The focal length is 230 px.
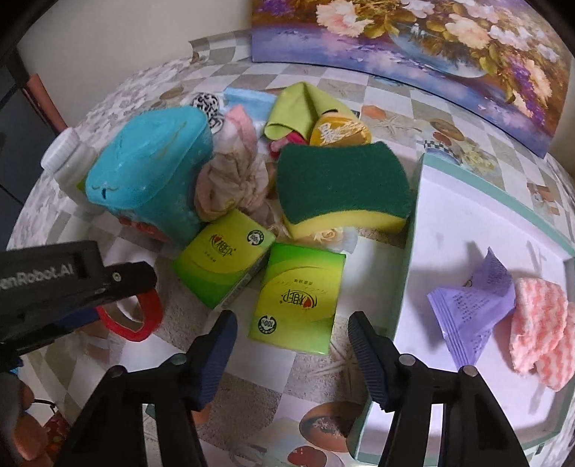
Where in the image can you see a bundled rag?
[233,185]

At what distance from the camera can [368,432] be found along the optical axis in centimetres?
10.3

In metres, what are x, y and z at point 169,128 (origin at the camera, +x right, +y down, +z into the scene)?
(-0.070, -0.064, 0.114)

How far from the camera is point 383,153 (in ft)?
0.55

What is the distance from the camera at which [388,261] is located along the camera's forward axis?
15.9cm

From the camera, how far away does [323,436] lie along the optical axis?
0.11 meters

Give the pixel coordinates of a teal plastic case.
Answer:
[151,165]

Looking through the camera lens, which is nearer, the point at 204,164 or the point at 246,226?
the point at 204,164

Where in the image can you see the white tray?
(465, 229)

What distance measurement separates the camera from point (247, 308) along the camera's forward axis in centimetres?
15.2

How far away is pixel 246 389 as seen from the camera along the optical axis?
126 millimetres

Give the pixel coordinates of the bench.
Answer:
(248,386)

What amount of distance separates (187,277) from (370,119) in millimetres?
247

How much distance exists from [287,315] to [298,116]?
166 millimetres

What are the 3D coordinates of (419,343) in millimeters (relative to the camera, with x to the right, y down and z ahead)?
(93, 74, 127)

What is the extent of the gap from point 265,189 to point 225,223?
0.148 feet

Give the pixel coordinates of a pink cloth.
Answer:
(544, 326)

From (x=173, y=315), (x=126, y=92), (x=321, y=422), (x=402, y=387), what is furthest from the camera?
(x=126, y=92)

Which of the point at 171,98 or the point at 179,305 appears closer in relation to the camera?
the point at 179,305

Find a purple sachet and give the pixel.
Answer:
[473,308]

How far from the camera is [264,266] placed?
0.541ft

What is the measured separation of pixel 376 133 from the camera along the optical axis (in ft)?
0.73

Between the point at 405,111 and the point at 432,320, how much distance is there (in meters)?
0.25
